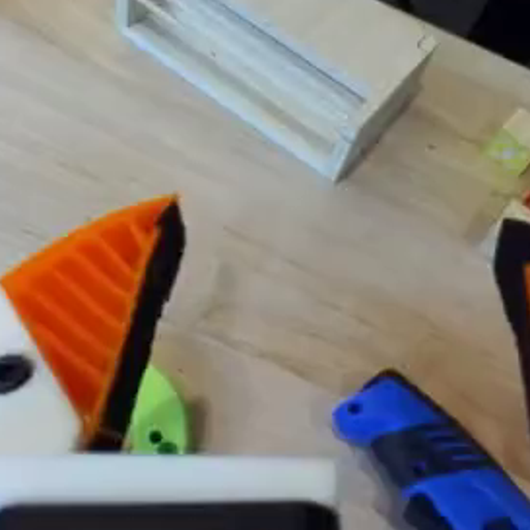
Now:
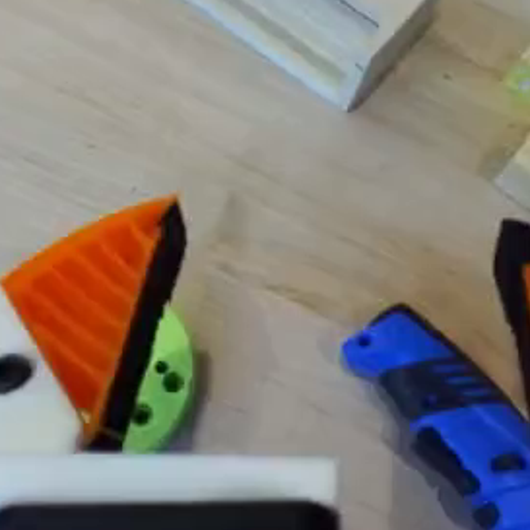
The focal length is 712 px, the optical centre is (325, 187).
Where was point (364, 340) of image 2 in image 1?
[354, 407]
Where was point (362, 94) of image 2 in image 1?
[349, 165]
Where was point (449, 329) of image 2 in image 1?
[438, 394]
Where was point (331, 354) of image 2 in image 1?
[322, 421]
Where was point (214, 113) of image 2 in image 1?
[208, 185]
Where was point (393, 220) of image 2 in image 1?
[381, 286]
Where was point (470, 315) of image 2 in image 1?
[458, 381]
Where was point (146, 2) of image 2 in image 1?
[143, 80]
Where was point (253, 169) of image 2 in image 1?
[245, 239]
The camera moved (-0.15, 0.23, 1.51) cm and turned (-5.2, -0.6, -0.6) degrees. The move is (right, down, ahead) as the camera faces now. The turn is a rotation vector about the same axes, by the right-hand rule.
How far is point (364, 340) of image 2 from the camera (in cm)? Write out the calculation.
Match in image 1: (354, 407)
Lens distortion: small
Without the rotation = (354, 407) rotated by (5.2, 0.6, 0.6) degrees = (359, 338)
Shift in x = 359 - 364 = -5 px, too small to triangulate
Depth: about 34.8 cm
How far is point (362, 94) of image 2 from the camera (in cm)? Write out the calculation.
Match in image 1: (349, 165)
Lens distortion: small
Without the rotation = (349, 165) rotated by (5.2, 0.6, 0.6) degrees = (357, 100)
Shift in y = 100 - 94 = 6 px, too small to triangulate
Depth: about 44.0 cm
